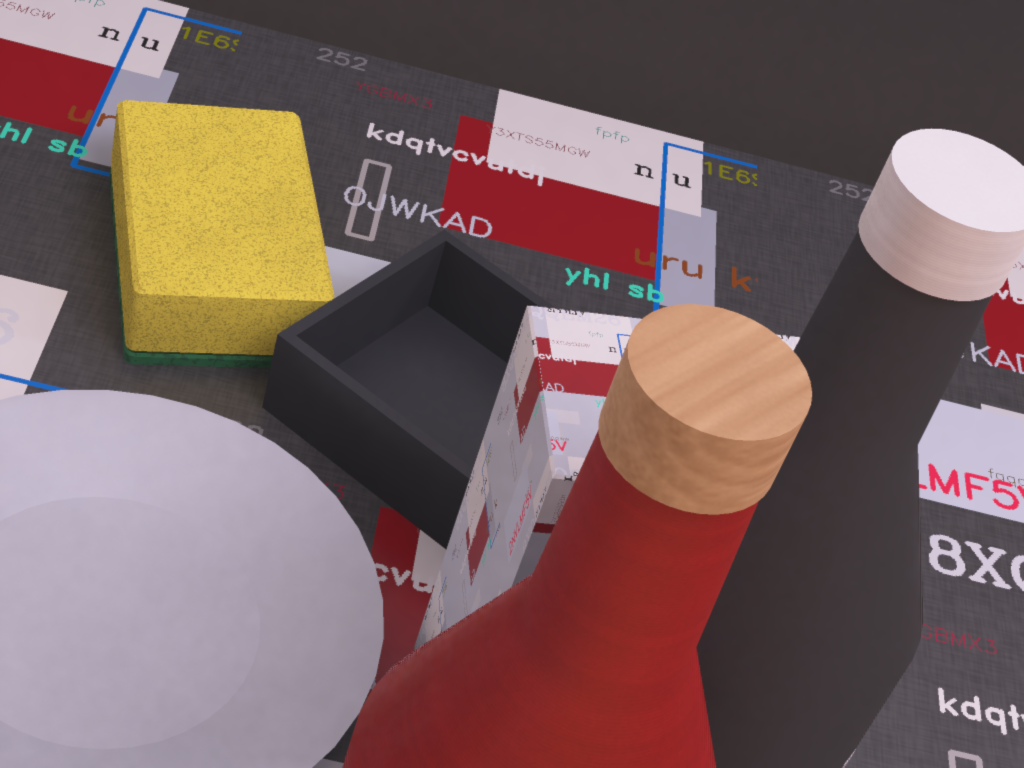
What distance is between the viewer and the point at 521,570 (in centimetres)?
48.9

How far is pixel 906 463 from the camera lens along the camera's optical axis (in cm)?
37.9

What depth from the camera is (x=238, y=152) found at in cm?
71.9

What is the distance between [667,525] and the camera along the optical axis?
0.953ft

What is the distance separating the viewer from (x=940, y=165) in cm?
34.3

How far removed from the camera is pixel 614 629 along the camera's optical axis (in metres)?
0.31

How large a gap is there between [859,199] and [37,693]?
1.542 feet

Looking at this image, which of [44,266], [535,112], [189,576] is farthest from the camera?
[535,112]

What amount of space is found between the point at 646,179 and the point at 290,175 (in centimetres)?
19.1

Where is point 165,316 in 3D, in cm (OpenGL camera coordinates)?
(-12.5, 2.4, -66.3)

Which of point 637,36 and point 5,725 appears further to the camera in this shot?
point 637,36

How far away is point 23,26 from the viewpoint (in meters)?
0.81

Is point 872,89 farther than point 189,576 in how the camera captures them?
Yes

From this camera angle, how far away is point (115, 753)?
1.818ft

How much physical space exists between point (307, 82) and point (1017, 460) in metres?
0.35

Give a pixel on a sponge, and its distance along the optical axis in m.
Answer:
(212,233), 0.682 m

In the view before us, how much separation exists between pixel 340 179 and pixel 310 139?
2.8cm

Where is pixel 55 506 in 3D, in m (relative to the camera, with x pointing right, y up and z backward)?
(-0.153, -0.041, -0.617)
